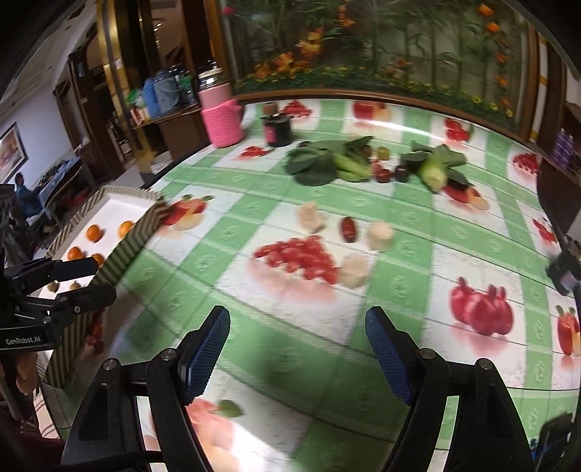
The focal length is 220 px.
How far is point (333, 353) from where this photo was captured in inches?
6.16

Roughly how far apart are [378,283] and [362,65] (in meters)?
1.219

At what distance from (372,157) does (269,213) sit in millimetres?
217

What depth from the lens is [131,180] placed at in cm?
234.7

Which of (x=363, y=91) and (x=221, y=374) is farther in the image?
(x=363, y=91)

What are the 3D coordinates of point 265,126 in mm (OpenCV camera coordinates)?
(-59, -240, 385)

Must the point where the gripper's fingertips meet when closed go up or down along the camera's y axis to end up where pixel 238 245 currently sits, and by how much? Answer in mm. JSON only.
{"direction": "up", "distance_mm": 42}

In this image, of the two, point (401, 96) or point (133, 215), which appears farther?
point (401, 96)

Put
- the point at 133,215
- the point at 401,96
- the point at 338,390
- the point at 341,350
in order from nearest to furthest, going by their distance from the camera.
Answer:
the point at 338,390, the point at 341,350, the point at 133,215, the point at 401,96

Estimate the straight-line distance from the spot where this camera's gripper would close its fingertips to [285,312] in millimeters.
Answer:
58

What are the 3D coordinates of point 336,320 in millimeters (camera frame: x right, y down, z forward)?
(33, 57, 174)

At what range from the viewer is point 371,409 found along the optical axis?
0.123 metres

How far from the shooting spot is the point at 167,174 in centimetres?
39.9

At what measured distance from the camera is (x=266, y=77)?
1018mm

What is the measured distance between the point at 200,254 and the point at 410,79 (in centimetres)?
123.3

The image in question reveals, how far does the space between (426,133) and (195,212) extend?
18.23 inches

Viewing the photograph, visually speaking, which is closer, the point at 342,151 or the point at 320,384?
the point at 320,384

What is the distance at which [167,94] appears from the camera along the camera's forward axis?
1.050m

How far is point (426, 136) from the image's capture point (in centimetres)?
36.6

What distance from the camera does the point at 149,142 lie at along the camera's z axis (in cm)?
156.6

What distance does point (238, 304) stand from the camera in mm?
193

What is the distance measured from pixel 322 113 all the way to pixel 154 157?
195.9 cm

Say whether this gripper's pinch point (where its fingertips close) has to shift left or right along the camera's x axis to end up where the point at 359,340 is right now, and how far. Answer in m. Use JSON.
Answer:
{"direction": "right", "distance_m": 0.048}

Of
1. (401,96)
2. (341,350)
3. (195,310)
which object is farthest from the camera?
(401,96)

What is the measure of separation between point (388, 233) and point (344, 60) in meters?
1.204

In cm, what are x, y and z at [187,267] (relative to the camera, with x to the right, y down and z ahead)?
(-12.2, 1.9, 22.8)

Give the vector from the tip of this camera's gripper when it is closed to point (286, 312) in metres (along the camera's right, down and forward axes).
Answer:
(-0.009, 0.016, 0.054)
